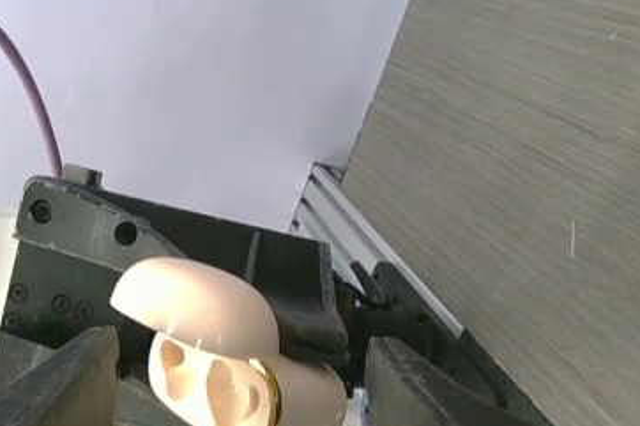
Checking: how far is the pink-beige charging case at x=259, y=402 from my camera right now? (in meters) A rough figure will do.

Estimated at 0.14 m.

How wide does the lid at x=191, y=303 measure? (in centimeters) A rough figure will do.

My estimate is 2 cm.

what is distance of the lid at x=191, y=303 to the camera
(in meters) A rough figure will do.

0.14 m or so.

